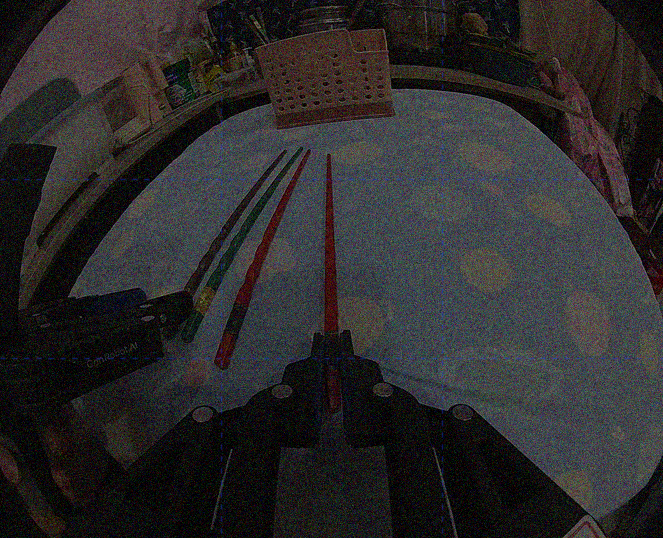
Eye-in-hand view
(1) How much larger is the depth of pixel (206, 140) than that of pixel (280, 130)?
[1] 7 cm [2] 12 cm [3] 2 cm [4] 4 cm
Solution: [1]
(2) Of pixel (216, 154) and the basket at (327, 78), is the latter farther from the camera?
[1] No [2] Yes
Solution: [1]
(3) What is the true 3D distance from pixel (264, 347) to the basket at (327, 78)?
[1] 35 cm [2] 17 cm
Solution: [1]
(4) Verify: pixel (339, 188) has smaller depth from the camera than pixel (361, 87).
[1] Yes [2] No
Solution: [1]
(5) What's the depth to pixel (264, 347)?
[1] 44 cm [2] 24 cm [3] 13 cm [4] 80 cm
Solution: [3]
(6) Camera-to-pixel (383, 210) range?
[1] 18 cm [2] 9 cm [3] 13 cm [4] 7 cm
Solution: [1]
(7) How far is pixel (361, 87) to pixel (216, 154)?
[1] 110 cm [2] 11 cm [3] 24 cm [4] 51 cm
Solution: [3]
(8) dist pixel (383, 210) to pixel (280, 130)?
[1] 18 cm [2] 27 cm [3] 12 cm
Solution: [2]
